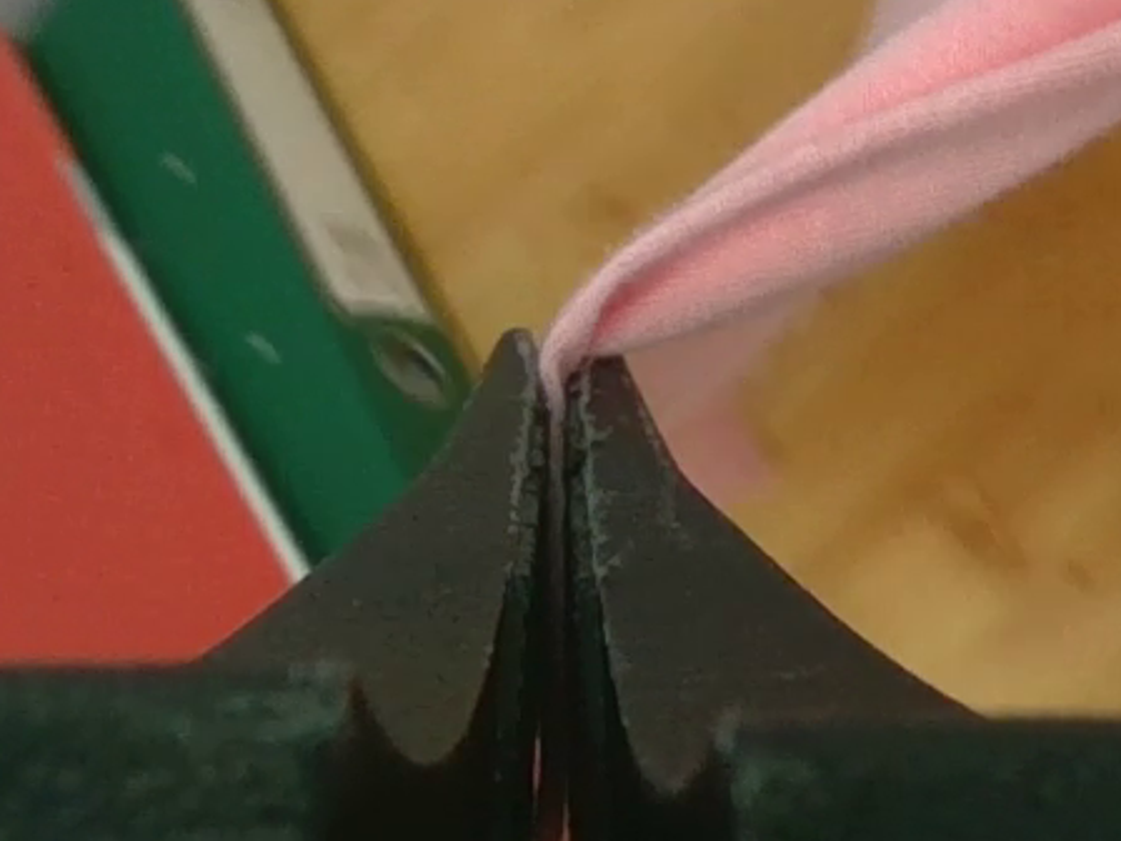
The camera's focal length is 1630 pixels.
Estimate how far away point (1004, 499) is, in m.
0.523
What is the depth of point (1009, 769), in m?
0.032
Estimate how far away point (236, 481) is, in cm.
54.8
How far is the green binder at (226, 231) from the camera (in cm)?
62.4
